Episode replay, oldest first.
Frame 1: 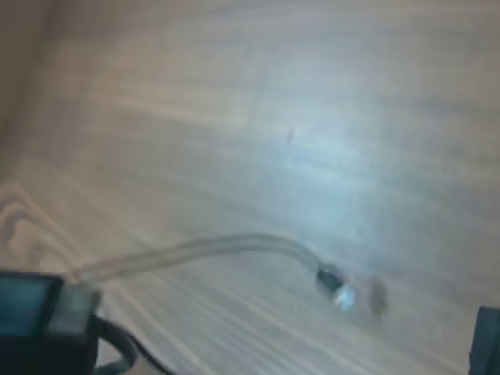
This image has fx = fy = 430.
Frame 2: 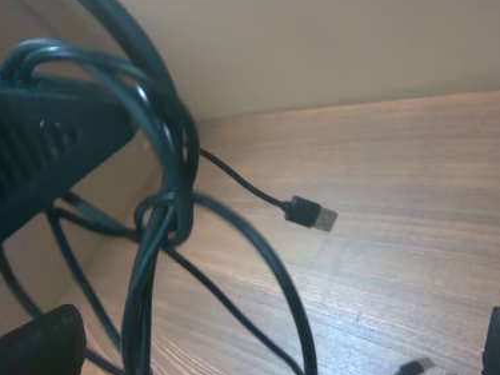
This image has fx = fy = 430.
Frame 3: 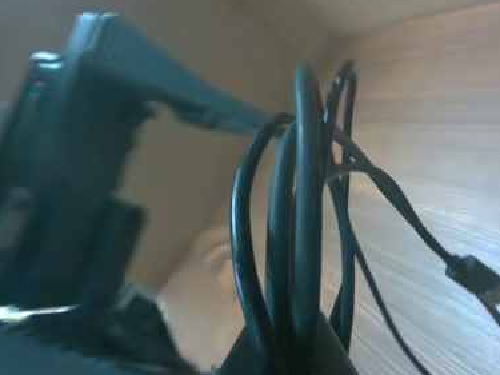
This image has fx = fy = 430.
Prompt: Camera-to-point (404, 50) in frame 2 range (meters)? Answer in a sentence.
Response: The distance from the camera to point (404, 50) in frame 2 is 0.641 m.

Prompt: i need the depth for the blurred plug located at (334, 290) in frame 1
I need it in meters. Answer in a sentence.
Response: The camera is separated from the blurred plug located at (334, 290) in frame 1 by 0.343 m.

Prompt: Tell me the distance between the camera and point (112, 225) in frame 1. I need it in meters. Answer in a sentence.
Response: The picture puts point (112, 225) in frame 1 at a depth of 0.574 m.

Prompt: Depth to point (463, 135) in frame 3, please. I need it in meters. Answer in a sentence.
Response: Point (463, 135) in frame 3 appears at a camera distance of 0.557 m.

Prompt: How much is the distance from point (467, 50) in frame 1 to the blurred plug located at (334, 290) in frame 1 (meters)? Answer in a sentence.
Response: The straight-line distance between point (467, 50) in frame 1 and the blurred plug located at (334, 290) in frame 1 is 0.212 m.

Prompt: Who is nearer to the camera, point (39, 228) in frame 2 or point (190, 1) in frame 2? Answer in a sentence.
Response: Looking at point (39, 228) in frame 2 and point (190, 1) in frame 2, what sits nearer the lens is point (190, 1) in frame 2.

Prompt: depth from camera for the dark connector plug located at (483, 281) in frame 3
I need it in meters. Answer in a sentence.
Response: The dark connector plug located at (483, 281) in frame 3 is at a depth of 0.411 m.

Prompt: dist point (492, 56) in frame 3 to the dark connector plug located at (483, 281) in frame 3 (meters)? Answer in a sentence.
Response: The distance separating point (492, 56) in frame 3 and the dark connector plug located at (483, 281) in frame 3 is roughly 0.360 m.

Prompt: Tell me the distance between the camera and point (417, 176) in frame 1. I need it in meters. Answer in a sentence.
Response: The camera's distance to point (417, 176) in frame 1 comes out to 0.318 m.

